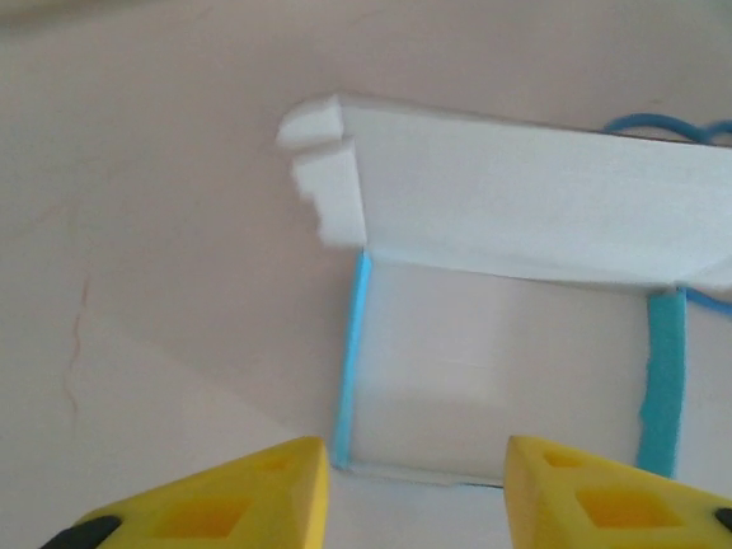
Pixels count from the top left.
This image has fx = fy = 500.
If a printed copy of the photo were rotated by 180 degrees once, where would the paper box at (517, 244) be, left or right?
Left.
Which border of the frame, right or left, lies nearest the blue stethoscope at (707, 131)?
Right.
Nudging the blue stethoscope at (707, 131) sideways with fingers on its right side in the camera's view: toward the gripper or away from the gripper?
Toward the gripper.
